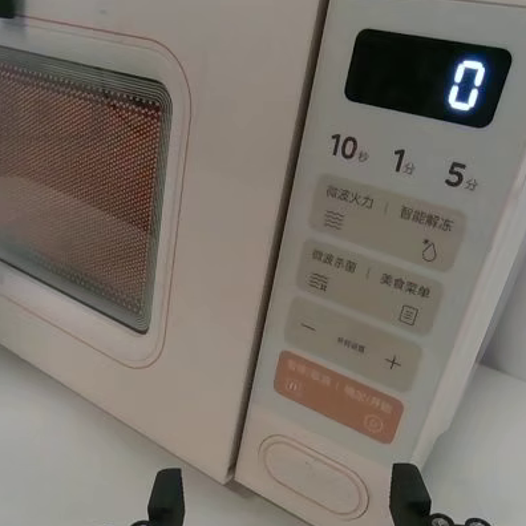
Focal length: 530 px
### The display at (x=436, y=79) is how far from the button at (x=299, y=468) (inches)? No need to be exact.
7 inches

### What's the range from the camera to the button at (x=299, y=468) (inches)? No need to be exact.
10 inches

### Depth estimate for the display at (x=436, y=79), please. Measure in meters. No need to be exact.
0.17 meters

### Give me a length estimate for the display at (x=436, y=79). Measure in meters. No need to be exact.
0.05 meters

